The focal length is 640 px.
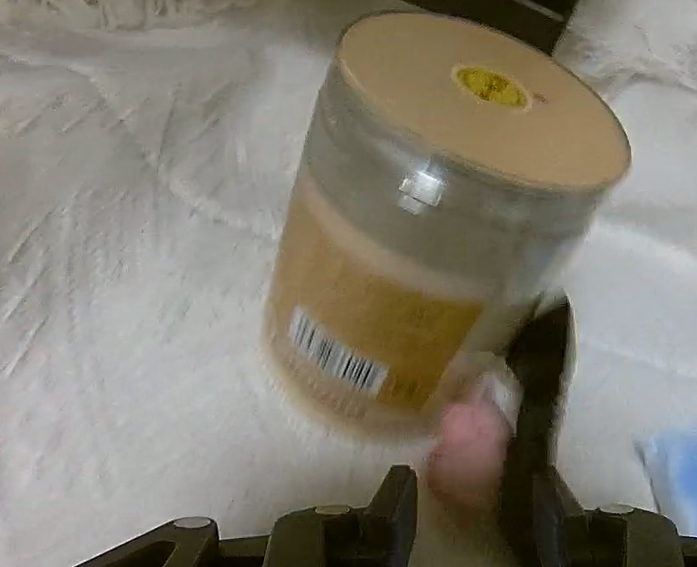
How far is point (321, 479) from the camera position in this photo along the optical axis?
0.175 metres

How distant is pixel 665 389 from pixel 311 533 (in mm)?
193

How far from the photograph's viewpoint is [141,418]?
0.569 feet

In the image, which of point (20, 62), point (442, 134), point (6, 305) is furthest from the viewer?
point (20, 62)

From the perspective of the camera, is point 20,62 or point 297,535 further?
point 20,62

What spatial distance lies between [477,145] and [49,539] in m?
0.140

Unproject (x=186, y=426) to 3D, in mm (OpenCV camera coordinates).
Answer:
(-47, 40, 175)

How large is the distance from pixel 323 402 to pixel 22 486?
90 mm

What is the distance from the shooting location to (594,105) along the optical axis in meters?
0.149

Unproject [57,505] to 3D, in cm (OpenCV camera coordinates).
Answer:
(-8.0, 5.6, 15.0)

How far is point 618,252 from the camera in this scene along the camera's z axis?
28.2cm

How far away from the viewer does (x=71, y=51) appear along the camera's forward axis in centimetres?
21.6

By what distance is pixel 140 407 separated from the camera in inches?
6.92

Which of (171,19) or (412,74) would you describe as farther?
(171,19)

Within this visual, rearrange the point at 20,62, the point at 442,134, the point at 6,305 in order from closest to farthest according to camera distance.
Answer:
1. the point at 442,134
2. the point at 6,305
3. the point at 20,62

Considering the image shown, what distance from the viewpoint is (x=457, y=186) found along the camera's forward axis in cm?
12.1

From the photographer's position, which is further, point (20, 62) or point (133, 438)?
point (20, 62)

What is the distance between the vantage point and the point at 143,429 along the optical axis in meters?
0.171

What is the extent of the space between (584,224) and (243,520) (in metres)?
0.115

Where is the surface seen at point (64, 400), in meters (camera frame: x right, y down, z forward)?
(-0.084, 0.032, 0.170)

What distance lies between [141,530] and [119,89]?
146 millimetres

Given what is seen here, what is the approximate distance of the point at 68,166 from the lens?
193mm

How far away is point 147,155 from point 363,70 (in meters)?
0.119
